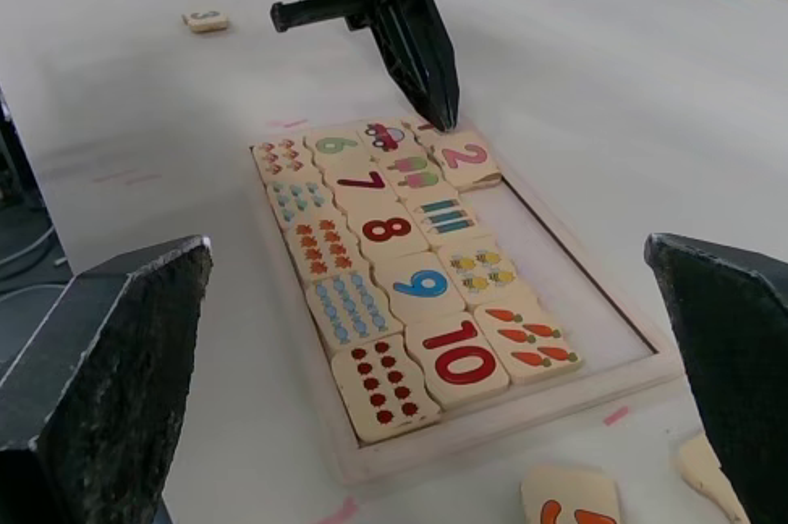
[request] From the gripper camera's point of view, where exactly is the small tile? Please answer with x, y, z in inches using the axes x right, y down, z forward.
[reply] (0.1, 2.2, 8.5)
